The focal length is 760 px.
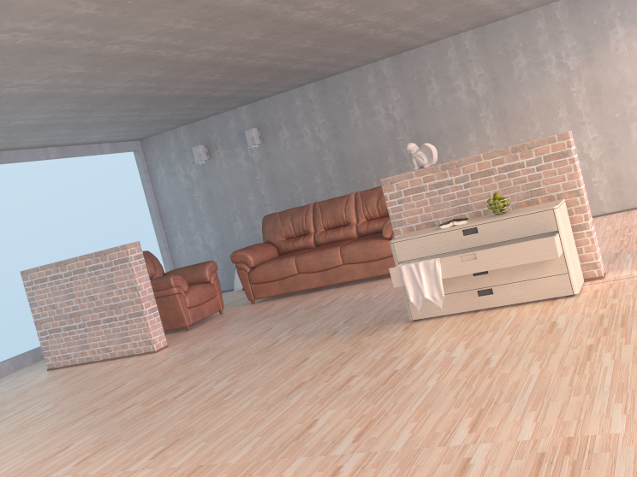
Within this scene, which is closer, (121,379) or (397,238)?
(397,238)

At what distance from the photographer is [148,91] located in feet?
24.6

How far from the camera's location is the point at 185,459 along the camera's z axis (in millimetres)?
3642

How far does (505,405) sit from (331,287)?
5274 millimetres

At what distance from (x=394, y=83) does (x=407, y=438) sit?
6.92m

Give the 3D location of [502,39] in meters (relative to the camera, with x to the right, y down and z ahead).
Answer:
(2.13, -2.31, 8.91)

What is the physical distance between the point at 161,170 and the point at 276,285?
136 inches

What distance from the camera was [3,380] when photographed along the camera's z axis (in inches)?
305

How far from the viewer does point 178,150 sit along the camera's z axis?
1091 cm

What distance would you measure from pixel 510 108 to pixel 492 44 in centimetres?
79

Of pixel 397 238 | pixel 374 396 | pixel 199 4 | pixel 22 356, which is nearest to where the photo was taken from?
pixel 374 396

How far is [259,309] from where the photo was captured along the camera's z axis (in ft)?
27.1

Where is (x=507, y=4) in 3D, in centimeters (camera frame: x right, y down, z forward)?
(196, -243, 798)

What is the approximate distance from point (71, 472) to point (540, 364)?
2.45 meters

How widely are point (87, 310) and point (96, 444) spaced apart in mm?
3198

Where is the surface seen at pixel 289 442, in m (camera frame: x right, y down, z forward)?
(-0.13, 0.95, 3.51)

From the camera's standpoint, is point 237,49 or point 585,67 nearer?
point 237,49

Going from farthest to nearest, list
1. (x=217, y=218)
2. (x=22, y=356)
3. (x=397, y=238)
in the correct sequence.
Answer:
(x=217, y=218) > (x=22, y=356) > (x=397, y=238)

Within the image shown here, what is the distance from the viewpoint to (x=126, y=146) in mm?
10846

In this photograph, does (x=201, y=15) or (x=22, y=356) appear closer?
(x=201, y=15)

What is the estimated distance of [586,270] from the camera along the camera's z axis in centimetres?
542

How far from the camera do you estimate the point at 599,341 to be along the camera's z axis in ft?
12.8

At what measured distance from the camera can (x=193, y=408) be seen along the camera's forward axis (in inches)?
181
